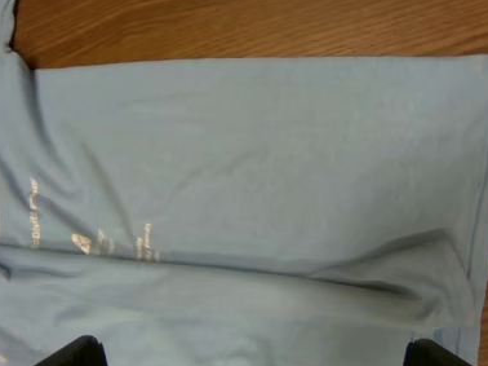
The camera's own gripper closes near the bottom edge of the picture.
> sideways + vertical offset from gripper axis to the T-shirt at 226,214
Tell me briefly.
Move 0.023 m to the left and 0.073 m down.
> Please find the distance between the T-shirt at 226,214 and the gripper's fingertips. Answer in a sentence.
The gap between the jaw tips and the T-shirt at 226,214 is about 0.243 m.
